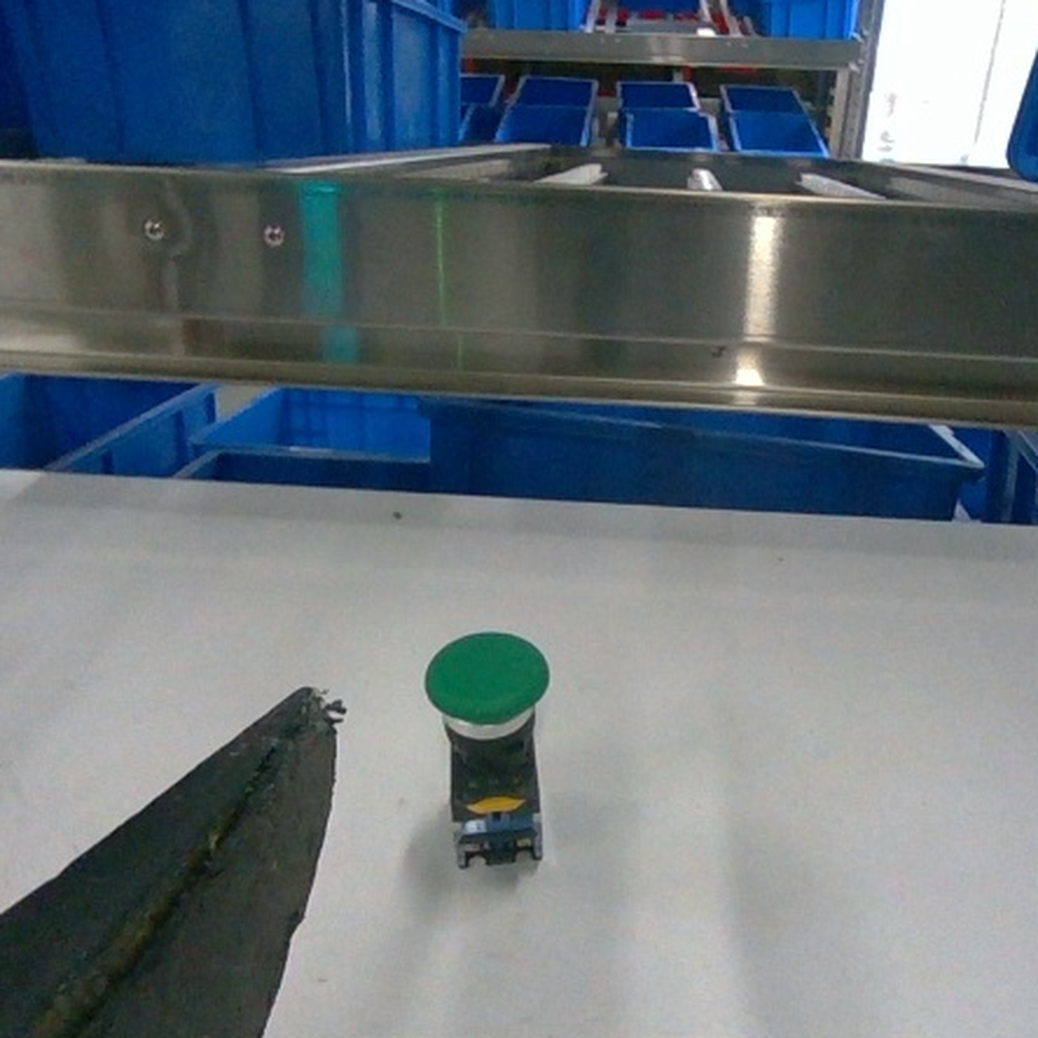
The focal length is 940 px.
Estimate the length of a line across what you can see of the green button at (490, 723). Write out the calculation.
True size ≈ 7.8 cm
Endpoints: (482, 632), (503, 860)
Apparent size = √((503 − 482)² + (860 − 632)²) = 229 px
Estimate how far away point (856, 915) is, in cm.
30.8
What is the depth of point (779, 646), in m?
0.427
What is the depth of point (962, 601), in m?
0.465
